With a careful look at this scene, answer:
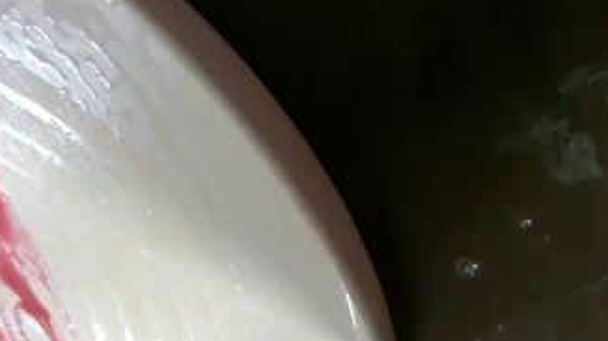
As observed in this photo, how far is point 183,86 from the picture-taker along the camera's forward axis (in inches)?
3.48

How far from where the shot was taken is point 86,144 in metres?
0.100

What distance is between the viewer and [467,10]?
0.073 meters

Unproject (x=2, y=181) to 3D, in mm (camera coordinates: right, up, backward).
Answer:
(-50, -2, -112)

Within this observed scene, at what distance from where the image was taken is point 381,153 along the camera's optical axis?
8.7 centimetres

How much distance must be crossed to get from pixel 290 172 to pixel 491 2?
0.036 meters

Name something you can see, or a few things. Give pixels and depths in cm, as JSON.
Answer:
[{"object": "smeared plate", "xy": [34, 291], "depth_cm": 12.4}]

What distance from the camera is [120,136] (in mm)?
97

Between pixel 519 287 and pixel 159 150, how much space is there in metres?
0.058

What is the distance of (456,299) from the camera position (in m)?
0.093

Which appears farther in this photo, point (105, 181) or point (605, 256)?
point (105, 181)

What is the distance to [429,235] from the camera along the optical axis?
90mm

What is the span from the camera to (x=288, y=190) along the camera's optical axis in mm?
89

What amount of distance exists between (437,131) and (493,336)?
0.120 ft

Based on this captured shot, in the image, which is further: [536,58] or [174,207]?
[174,207]

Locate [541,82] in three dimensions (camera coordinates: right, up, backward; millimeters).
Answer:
(30, 11, -73)

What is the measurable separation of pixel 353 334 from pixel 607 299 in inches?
1.56

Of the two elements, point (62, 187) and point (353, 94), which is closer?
point (353, 94)
